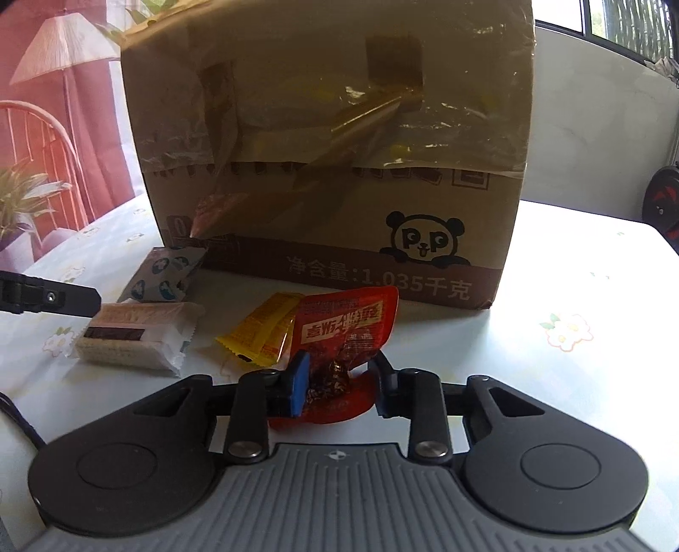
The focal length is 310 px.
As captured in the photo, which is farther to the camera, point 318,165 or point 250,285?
point 250,285

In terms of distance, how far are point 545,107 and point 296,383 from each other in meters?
1.573

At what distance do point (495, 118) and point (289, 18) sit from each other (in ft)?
0.395

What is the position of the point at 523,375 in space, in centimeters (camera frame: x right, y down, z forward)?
(10.7, 5.5, 15.5)

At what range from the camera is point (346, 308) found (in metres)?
0.134

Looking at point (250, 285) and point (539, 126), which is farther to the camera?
point (539, 126)

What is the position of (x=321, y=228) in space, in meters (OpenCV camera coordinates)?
(-0.010, -0.034, 0.205)

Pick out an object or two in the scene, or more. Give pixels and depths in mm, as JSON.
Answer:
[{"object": "red packet", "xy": [340, 336], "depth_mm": 132}]

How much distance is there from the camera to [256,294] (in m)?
0.237

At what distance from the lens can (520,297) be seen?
0.687 feet

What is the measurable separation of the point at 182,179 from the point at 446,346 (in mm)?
227

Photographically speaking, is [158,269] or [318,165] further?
[158,269]

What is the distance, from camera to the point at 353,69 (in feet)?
0.452

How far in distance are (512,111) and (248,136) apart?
152 millimetres

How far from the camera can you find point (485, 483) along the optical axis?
0.145 ft

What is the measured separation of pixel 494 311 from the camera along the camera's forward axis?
20.1cm

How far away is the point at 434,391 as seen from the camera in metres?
0.082

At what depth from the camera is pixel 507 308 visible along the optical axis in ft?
0.661
